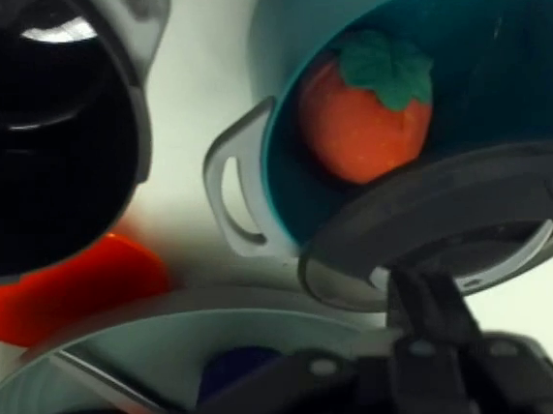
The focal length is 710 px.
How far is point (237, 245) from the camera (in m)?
0.23
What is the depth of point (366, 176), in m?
0.26
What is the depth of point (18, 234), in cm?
23.5
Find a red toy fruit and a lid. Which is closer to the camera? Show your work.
Red toy fruit: at (366, 87), depth ≈ 24.4 cm
Lid: at (482, 210), depth ≈ 22.2 cm
Depths: 22.2 < 24.4
Closer: lid
